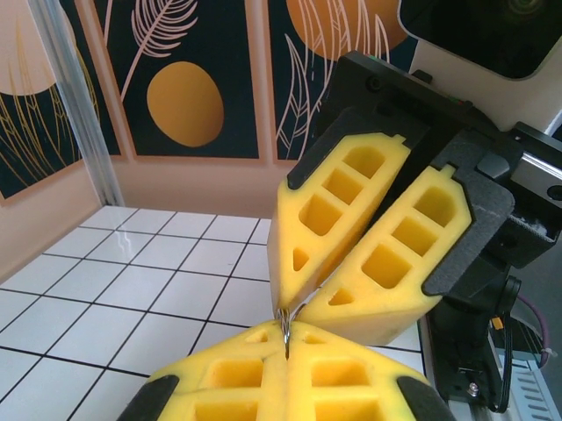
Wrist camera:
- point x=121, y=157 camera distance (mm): 844
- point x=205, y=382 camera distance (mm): 65
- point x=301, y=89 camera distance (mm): 669
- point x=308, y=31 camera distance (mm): 613
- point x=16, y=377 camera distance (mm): 445
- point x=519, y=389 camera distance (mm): 394
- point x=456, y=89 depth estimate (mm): 126
